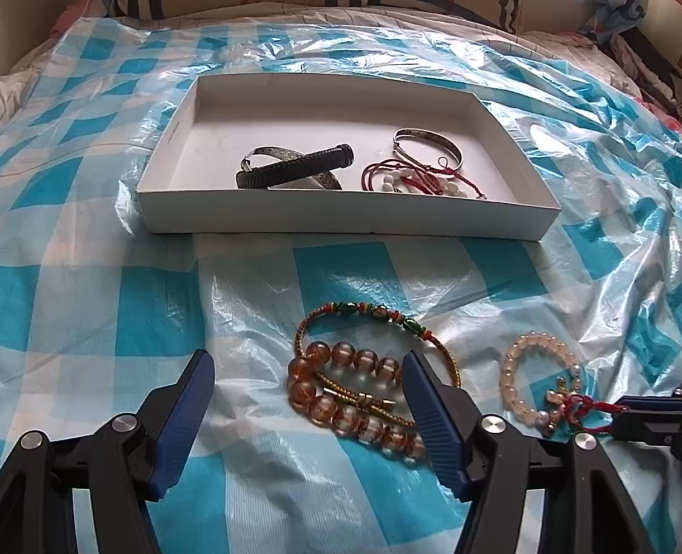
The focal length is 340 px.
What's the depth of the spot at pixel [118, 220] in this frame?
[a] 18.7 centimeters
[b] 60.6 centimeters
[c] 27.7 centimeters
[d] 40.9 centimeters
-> a
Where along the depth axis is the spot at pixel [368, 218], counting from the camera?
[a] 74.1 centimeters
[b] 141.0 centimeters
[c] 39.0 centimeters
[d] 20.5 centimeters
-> d
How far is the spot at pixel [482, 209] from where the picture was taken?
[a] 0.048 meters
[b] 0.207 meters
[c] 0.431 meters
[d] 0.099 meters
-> b
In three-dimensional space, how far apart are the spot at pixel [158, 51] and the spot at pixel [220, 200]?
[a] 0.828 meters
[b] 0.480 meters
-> b
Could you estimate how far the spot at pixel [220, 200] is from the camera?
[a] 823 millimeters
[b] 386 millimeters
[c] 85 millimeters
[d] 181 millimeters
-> d
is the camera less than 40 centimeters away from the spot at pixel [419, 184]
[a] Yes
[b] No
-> a
